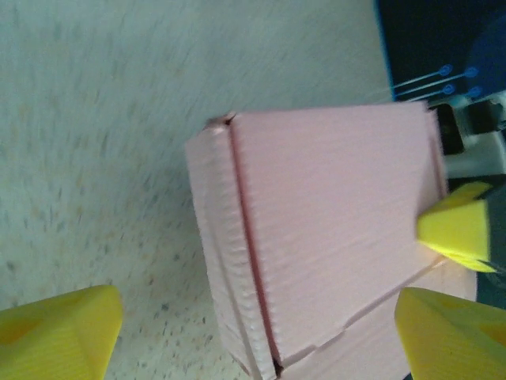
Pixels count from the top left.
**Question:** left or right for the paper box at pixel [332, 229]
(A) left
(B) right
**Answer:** B

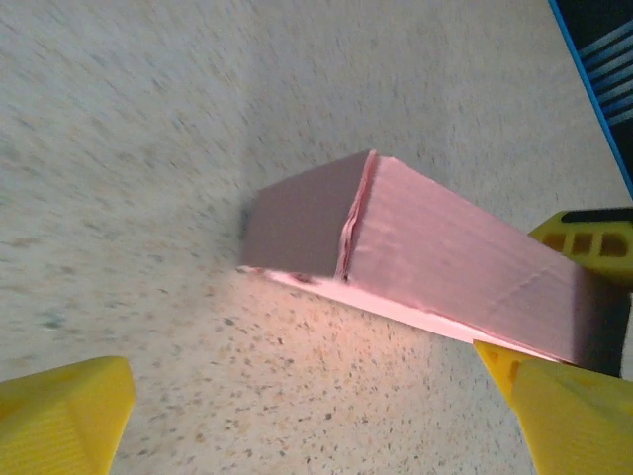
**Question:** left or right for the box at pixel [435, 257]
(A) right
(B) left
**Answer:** A

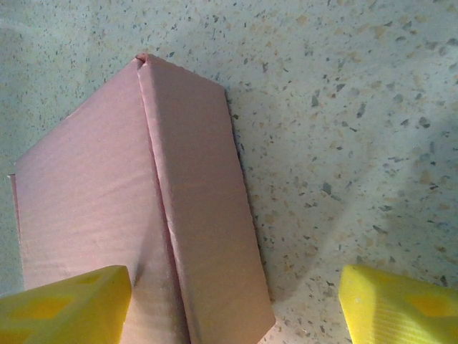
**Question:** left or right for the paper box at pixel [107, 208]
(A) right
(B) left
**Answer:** B

